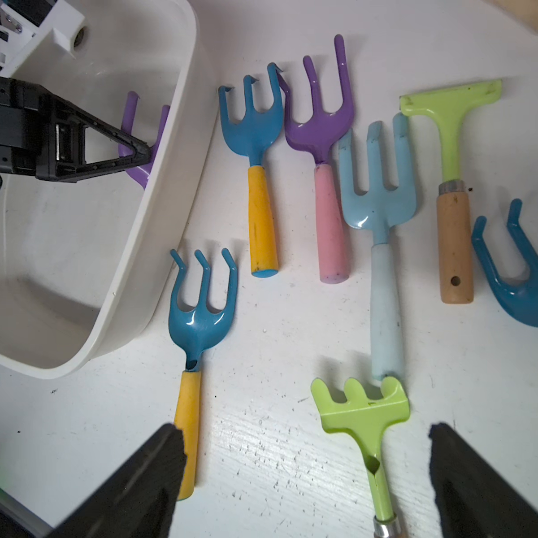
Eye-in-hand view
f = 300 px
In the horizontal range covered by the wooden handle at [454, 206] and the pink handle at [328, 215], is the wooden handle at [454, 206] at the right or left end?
right
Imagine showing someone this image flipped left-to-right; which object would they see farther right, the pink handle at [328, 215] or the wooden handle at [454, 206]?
the pink handle
